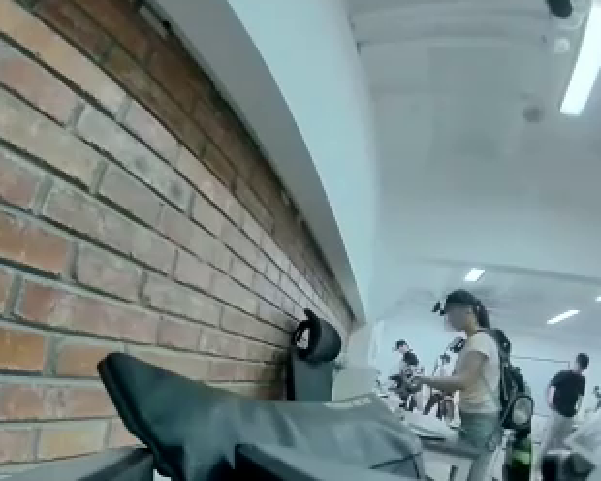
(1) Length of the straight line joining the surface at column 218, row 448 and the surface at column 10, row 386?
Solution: ~0.290 m
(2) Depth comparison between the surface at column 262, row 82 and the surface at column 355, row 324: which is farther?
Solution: the surface at column 355, row 324
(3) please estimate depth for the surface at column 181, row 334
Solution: ~0.469 m
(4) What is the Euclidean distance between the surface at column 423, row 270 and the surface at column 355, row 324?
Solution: ~1.197 m
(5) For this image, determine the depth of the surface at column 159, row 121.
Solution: ~0.428 m
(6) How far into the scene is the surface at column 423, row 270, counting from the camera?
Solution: ~3.425 m
